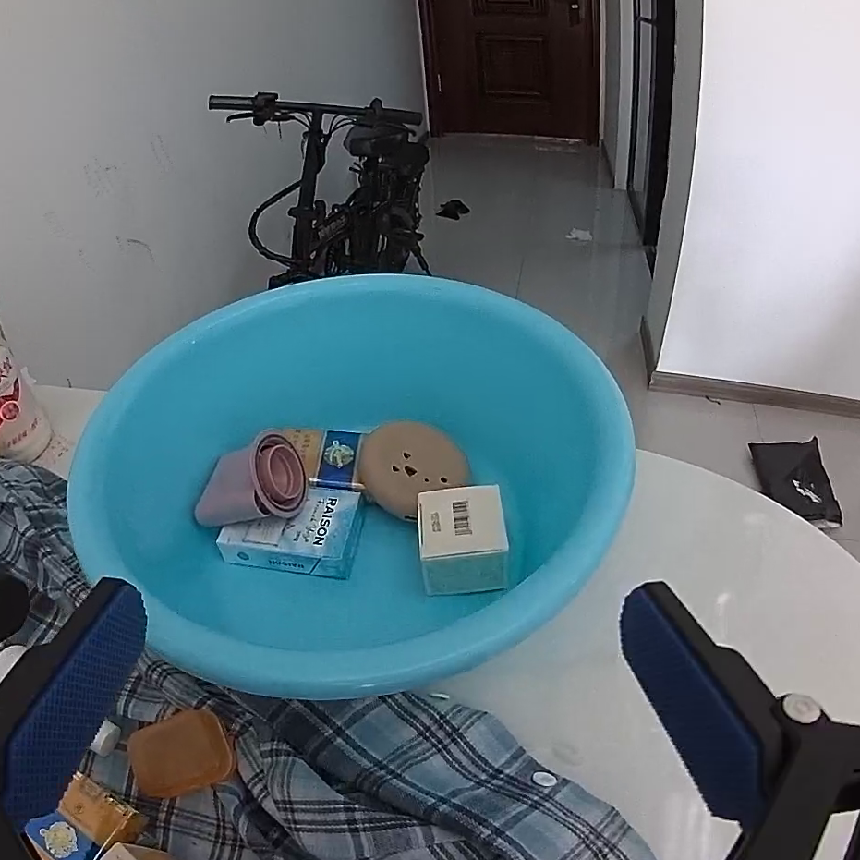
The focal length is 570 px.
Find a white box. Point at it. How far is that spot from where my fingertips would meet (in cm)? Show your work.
Where the fingertips would meet: at (383, 576), depth ≈ 12.9 cm
White box: at (461, 524), depth ≈ 32.2 cm
Forward = object depth − fingertip depth = 32.2 − 12.9 = 19.3 cm
Right of the fingertips ≈ 4.7 cm
Down from the fingertips ≈ 2.3 cm
Total distance = √(forward² + right² + down²) = √(19.3² + 4.7² + 2.3²) = 20.0 cm
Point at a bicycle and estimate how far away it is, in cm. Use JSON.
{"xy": [373, 232], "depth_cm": 171.4}
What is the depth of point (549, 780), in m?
0.231
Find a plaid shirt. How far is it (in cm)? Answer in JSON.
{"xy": [389, 849], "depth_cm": 19.4}
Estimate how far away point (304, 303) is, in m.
0.402
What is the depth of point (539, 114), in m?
3.404
